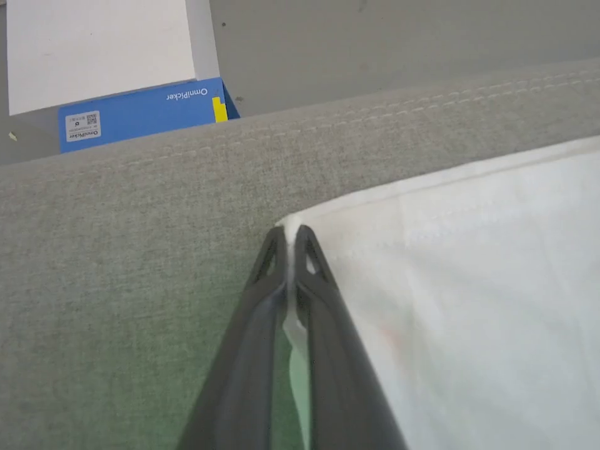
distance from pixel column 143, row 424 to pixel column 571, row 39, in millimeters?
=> 711 mm
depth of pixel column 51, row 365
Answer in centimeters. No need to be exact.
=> 10 cm
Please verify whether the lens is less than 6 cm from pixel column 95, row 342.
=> no
